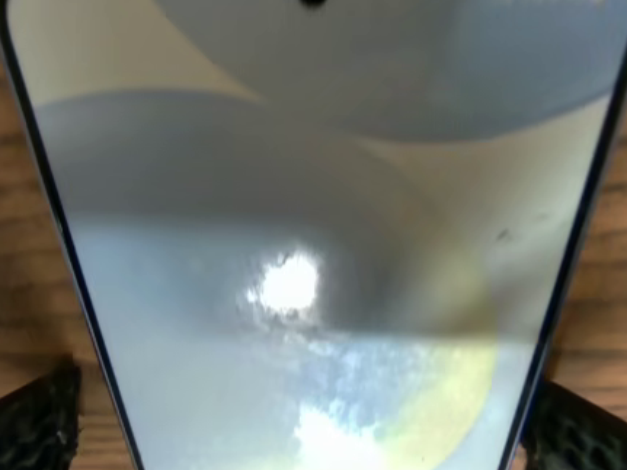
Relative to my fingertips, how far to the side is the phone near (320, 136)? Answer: 0.3 centimetres to the right
